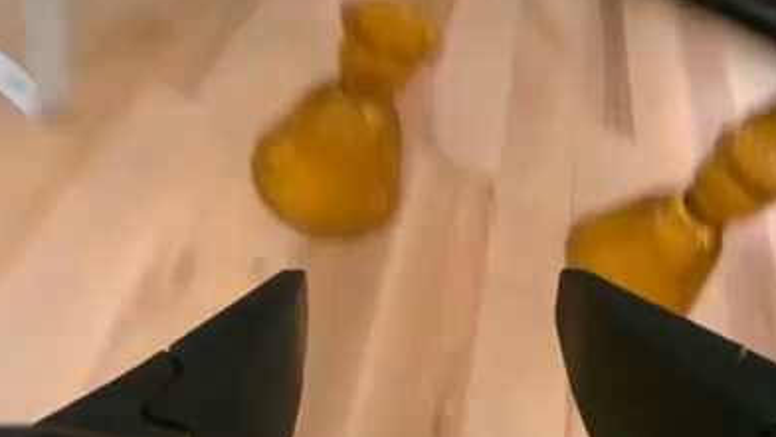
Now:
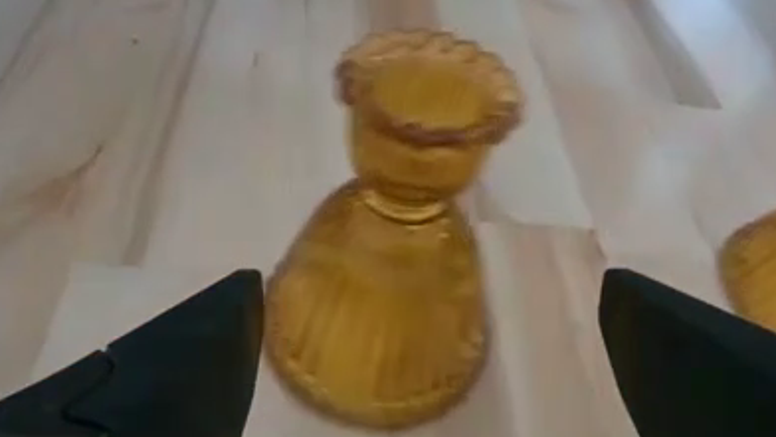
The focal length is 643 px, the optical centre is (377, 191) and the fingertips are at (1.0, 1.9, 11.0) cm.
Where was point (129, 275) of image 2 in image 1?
[181, 100]
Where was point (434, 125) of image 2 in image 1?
[388, 42]
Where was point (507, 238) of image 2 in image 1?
[434, 163]
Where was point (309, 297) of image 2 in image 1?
[288, 142]
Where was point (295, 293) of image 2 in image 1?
[281, 137]
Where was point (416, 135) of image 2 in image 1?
[375, 46]
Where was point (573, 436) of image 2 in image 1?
[423, 284]
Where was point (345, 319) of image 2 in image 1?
[304, 161]
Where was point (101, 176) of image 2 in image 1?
[187, 29]
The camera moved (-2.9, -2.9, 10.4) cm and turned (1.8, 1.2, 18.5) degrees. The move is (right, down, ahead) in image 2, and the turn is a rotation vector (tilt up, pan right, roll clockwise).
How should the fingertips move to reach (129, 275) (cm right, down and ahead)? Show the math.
In image 1: (181, 100)
Lens distortion: small
Corrected for the turn = (181, 100) rotated by (-1.8, -1.2, -18.5) degrees = (151, 189)
Parallax in y = 189 - 275 = -86 px
Pixels from centre = 189 - 191 = -2 px
Depth = (focal length * move down - pixels from centre * move ahead) / parallax = (643 * (-2.9) - (-2) * 10.4) / (-86) = (-1864.7 - (-20.8)) / (-86) = -1843.9 / (-86) = 21.4 cm
Right of the camera = (x - centre x) * depth / focal length = (129 - 377) * 21.4 / 643 = -8.3 cm
Down from the camera = (y - centre y) * depth / focal length = (275 - 191) * 21.4 / 643 = 2.8 cm
Offset = (right, down, depth) - fingertips = (-8.3, 2.8, 21.4) - (1.0, 1.9, 11.0) = (-9.3, 0.9, 10.4) cm
Between the fingers? no
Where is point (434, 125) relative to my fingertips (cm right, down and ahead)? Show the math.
In image 1: (388, 42)
Lens distortion: small
Corrected for the turn = (388, 42) rotated by (-1.8, -1.2, -18.5) degrees = (330, 69)
Parallax in x = 330 - 434 = -104 px
Pixels from centre = 330 - 377 = -47 px
Depth = (focal length * move right - pixels from centre * move ahead) / parallax = (643 * (-2.9) - (-47) * 10.4) / (-104) = (-1864.7 - (-488.8)) / (-104) = -1375.9 / (-104) = 13.2 cm
Right of the camera = (x - centre x) * depth / focal length = (434 - 377) * 13.2 / 643 = 1.2 cm
Down from the camera = (y - centre y) * depth / focal length = (125 - 191) * 13.2 / 643 = -1.4 cm
Offset = (right, down, depth) - fingertips = (1.2, -1.4, 13.2) - (1.0, 1.9, 11.0) = (0.2, -3.3, 2.2) cm
Between the fingers? no
